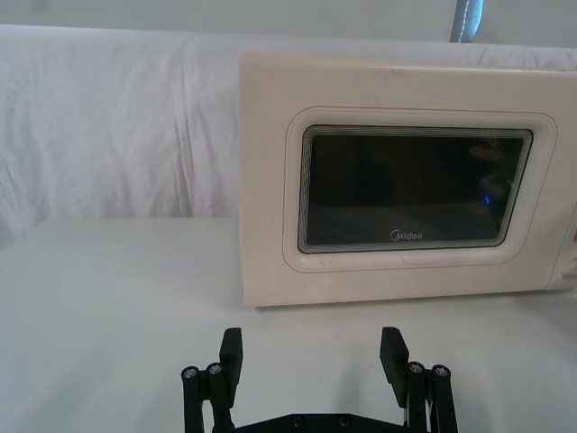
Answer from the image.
pixel x=307, y=142 depth	31.0 cm
sensor-to-door at pixel x=270, y=180 distance	31.5 cm
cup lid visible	No
